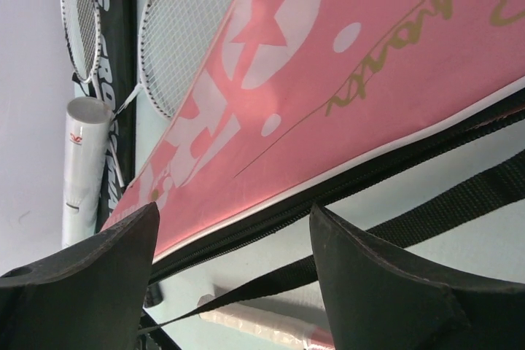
(1) Would you disagree or agree that, from the camera's view, the white-framed racket near (x=179, y=22) is not on the gripper's right?
A. agree B. disagree
Solution: A. agree
(2) If someone said the camera shows the black strap near (x=510, y=181) on the gripper's left, would you agree or disagree?
A. agree B. disagree
Solution: B. disagree
(3) Camera's view: is leftward or rightward the way to push the black strap near (x=510, y=181) so it ends up touching the white-framed racket near (x=179, y=22)?
A. leftward B. rightward
Solution: A. leftward
